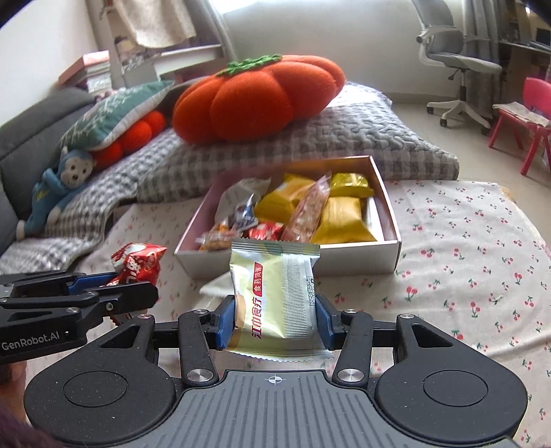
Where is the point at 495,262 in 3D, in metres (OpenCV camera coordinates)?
(0.265, 0.030, 0.226)

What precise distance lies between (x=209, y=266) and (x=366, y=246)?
6.94 inches

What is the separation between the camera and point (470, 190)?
329 mm

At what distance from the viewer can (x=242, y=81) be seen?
38.1cm

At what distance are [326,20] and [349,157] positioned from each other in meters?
1.932

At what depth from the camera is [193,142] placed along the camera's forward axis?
1.528 feet

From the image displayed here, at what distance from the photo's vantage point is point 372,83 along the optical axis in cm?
175.6

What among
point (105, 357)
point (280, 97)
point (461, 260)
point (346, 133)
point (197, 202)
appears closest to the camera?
point (105, 357)

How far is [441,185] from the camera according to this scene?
0.352 metres

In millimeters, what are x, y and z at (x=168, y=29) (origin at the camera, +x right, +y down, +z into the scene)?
(-821, -1594, 1350)

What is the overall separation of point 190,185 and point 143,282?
13.76 inches

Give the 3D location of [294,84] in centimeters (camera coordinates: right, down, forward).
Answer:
(3.2, -25.7, 37.5)

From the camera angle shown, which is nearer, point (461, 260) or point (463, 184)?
point (461, 260)

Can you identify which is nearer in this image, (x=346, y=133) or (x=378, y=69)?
(x=346, y=133)

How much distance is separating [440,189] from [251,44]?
2.067m

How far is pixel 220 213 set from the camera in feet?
1.211

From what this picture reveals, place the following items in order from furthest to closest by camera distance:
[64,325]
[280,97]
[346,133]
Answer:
[346,133] > [280,97] > [64,325]

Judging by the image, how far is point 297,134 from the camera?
1.416 ft

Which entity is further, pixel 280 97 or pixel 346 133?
pixel 346 133

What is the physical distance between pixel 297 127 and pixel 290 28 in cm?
183.0

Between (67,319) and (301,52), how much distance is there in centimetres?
223.2

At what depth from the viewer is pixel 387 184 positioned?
0.382 metres

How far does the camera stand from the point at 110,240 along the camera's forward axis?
0.425m
